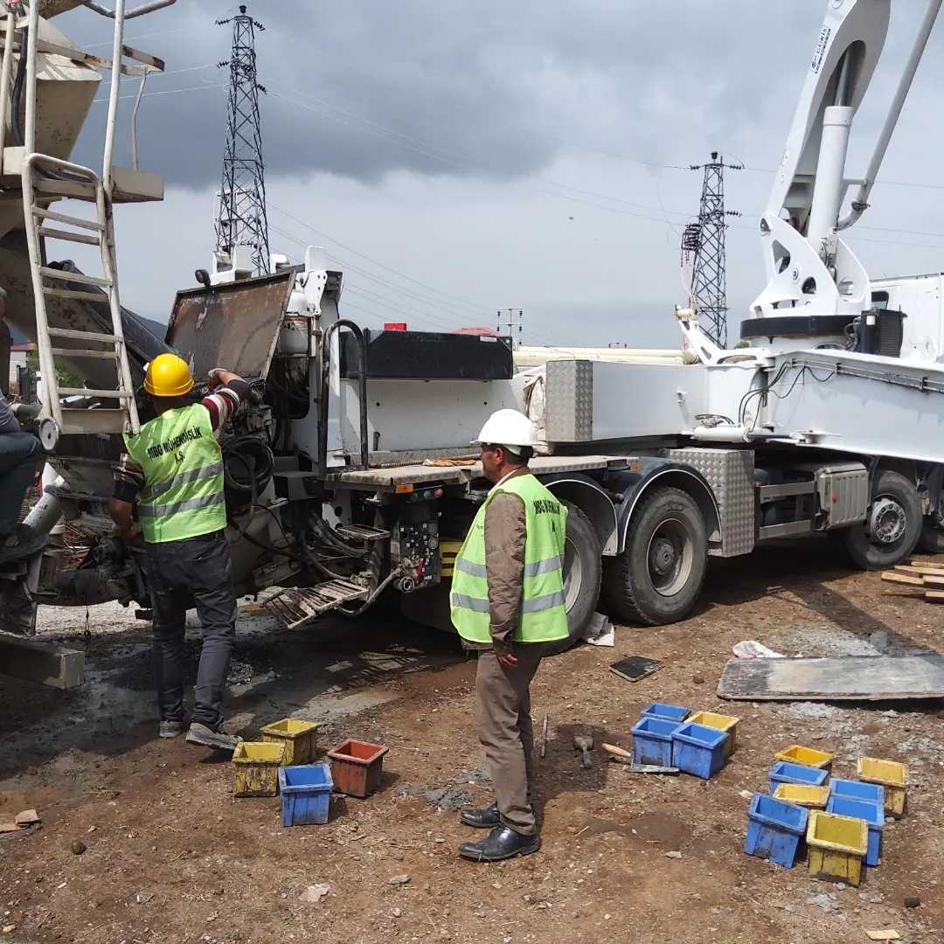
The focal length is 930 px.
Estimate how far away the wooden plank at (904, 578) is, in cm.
850.0
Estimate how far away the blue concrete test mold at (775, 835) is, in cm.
370.9
